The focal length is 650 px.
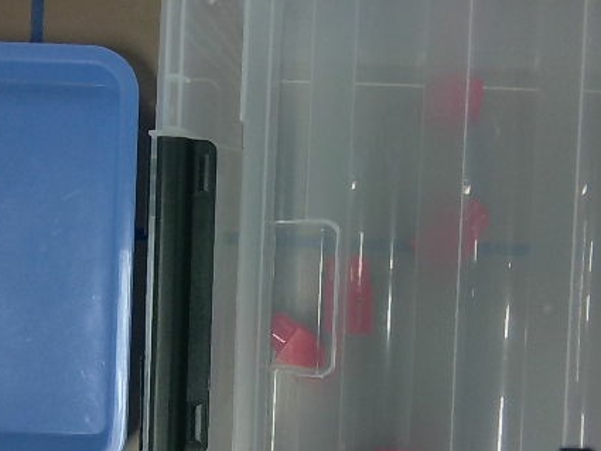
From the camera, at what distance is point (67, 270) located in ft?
1.721

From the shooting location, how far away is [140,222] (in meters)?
0.519

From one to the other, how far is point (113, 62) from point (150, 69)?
1.45 inches

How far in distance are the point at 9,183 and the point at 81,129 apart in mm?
72

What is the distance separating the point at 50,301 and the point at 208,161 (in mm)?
249

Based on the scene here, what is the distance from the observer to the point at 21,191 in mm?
524

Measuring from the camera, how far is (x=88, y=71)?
0.500 metres

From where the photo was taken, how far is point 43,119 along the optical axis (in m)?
0.521

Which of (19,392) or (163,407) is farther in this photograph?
(19,392)

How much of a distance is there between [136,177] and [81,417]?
0.201 metres

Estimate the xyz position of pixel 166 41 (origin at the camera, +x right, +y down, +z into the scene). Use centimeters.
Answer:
(-7.1, -9.8, 34.7)

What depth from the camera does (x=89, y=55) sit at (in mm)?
489

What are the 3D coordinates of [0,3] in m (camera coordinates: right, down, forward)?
(-0.238, -0.177, 0.521)

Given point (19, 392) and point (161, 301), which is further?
point (19, 392)

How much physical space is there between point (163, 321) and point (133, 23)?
27.9 cm

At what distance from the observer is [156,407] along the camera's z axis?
1.137ft

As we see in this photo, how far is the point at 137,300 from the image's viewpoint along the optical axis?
0.519 metres

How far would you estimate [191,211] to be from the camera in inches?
13.83

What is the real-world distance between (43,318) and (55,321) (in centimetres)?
1.1

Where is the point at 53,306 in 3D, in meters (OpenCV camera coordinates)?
(-0.198, 0.065, 0.526)
